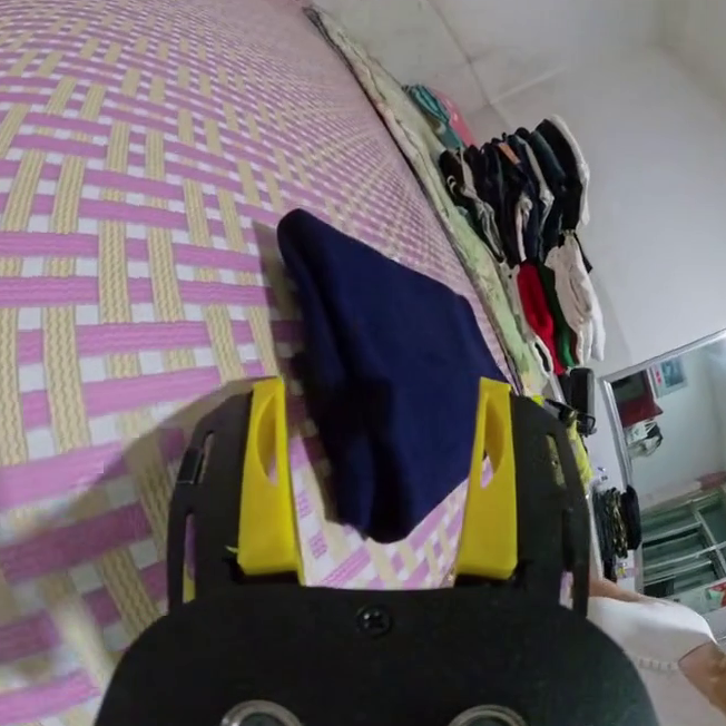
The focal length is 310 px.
Which is nearer to us in this shot, pixel column 379, row 178 or pixel column 339, row 189?
Pixel column 339, row 189
What distance is pixel column 504, row 118 from the camera at?
About 73.8 inches
What is the Euclidean distance between pixel column 586, row 343 and pixel column 316, row 323?
About 39.1 inches
